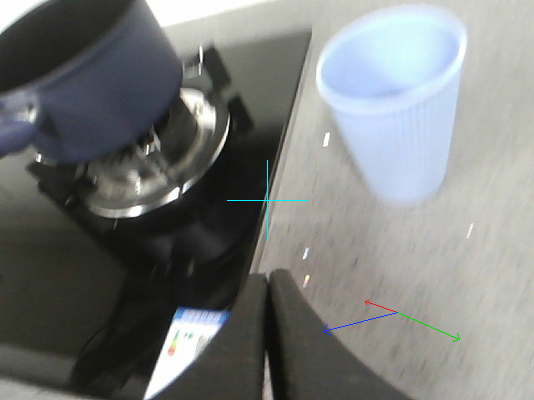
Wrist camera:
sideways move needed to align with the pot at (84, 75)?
left 13.1 cm
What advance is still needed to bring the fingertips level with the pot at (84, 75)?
21.1 cm
